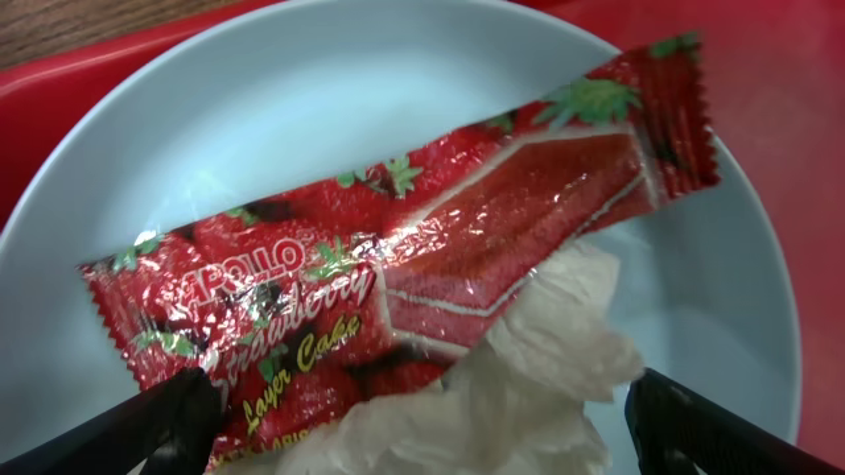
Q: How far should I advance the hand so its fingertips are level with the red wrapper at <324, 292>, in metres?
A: About 0.007 metres.
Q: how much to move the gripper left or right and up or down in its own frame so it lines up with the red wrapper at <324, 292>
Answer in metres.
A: 0.020 metres to the left / 0.021 metres up.
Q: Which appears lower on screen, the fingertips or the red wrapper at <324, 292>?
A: The fingertips.
